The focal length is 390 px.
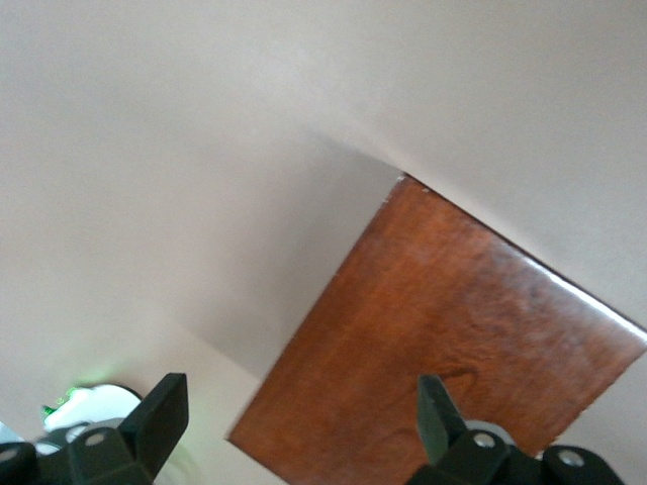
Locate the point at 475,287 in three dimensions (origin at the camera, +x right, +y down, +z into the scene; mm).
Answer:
(133, 36, 349)

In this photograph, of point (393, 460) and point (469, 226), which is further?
point (393, 460)

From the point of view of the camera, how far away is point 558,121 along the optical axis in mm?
500

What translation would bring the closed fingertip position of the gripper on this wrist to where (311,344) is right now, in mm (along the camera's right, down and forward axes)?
(-4, 34, 225)

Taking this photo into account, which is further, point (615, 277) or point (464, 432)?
point (615, 277)

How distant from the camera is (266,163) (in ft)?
1.909

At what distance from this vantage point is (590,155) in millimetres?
501

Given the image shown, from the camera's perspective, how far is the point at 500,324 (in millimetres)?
351

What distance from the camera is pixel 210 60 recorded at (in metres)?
0.570

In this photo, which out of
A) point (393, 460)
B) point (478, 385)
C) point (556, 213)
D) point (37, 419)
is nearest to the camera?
point (478, 385)

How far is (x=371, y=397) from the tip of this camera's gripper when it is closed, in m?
0.246

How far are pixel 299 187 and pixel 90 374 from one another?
0.528 metres

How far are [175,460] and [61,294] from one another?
36.6 centimetres

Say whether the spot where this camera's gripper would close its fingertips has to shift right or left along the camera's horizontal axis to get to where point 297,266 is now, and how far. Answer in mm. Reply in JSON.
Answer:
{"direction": "left", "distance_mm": 34}

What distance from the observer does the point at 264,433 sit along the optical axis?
419mm

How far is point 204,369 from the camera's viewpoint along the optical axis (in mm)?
668

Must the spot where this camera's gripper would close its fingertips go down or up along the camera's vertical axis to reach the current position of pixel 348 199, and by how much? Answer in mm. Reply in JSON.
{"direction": "up", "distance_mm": 131}

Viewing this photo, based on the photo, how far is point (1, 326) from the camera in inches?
28.92

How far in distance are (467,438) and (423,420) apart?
0.032m

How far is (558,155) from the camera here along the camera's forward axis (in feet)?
1.665

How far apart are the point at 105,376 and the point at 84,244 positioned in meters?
0.246

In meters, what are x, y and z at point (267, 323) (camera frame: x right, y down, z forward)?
(-0.095, 0.124, 0.629)

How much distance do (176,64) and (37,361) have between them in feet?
1.983

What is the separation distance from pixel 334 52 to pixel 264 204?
0.776 feet

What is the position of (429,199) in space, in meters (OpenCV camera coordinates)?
(0.089, -0.041, 0.342)

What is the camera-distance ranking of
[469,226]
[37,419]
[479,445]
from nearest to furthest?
[479,445] < [469,226] < [37,419]

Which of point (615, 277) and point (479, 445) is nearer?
point (479, 445)
